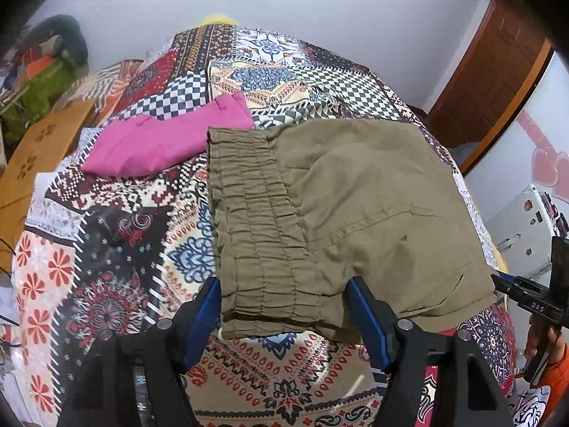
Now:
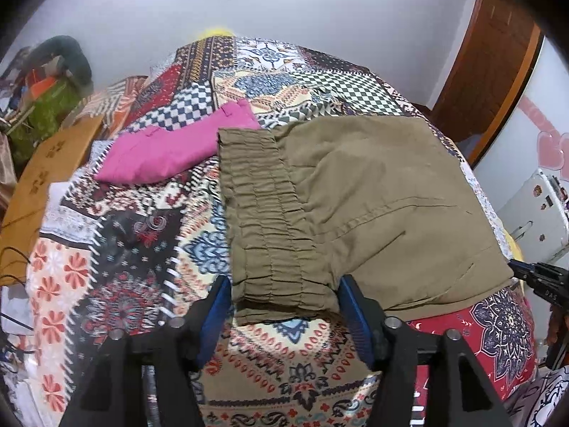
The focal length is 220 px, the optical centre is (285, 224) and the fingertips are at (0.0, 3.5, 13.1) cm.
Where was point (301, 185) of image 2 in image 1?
[294, 187]
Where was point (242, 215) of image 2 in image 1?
[231, 220]
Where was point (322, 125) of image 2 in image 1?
[315, 127]
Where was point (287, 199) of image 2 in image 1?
[279, 202]
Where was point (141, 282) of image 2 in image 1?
[126, 283]
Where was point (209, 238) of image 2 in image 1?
[195, 245]
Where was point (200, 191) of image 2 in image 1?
[188, 194]
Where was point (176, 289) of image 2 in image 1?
[161, 298]
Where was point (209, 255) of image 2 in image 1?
[195, 263]
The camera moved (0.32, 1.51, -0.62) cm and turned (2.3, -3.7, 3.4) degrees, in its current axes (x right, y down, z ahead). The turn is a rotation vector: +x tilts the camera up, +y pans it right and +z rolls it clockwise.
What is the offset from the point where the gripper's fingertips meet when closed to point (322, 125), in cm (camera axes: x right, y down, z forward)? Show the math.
Same point in image 1: (315, 127)
Lens distortion: small
With the camera's turn undone = (315, 127) rotated by (-2.3, 3.7, -3.4) degrees = (323, 134)
Disparity in y = 134 − 125 = 9 px, too small to triangulate
Estimated depth ≈ 24.7 cm
Right of the camera ≈ 4.5 cm
Down from the camera ≈ -12.1 cm
From the fingertips = (right, down, depth) − fingertips = (4.5, -12.1, 24.7) − (0.0, 3.5, 13.1) = (4.5, -15.6, 11.6) cm
Is that point where the fingertips would close? no
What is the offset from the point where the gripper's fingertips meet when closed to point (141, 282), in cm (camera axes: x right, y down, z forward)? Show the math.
Same point in image 1: (126, 283)
Lens distortion: too large to triangulate
Estimated depth ≈ 17.3 cm
Right of the camera ≈ -13.8 cm
Down from the camera ≈ 5.6 cm
From the fingertips = (right, down, depth) − fingertips = (-13.8, 5.6, 17.3) − (0.0, 3.5, 13.1) = (-13.8, 2.1, 4.2) cm
Is that point where the fingertips would close? no
